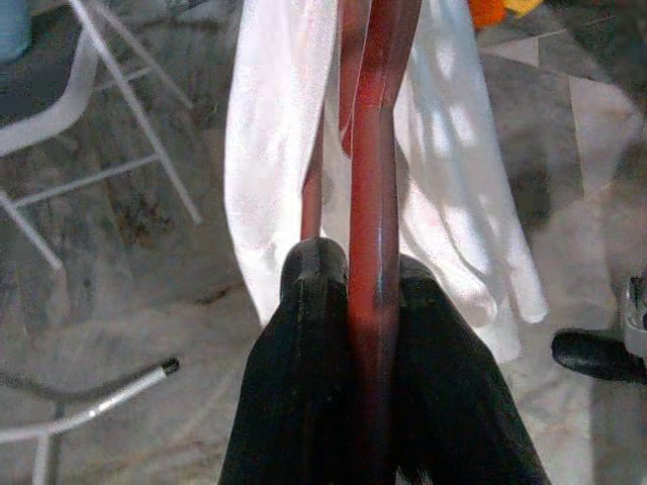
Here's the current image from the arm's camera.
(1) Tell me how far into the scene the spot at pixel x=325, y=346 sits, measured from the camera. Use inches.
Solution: In camera coordinates, the spot at pixel x=325, y=346 has a depth of 2.4 in.
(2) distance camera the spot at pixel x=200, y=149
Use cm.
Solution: The z-distance from the camera to the spot at pixel x=200, y=149 is 107.0 cm.
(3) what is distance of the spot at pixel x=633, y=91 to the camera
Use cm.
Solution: Relative to the camera, the spot at pixel x=633, y=91 sits at a depth of 89.9 cm.
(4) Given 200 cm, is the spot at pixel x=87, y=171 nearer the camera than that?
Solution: yes
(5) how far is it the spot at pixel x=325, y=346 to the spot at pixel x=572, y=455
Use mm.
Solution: The distance separating the spot at pixel x=325, y=346 and the spot at pixel x=572, y=455 is roughly 756 mm.
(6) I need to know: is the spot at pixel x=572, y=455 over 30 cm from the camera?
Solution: yes
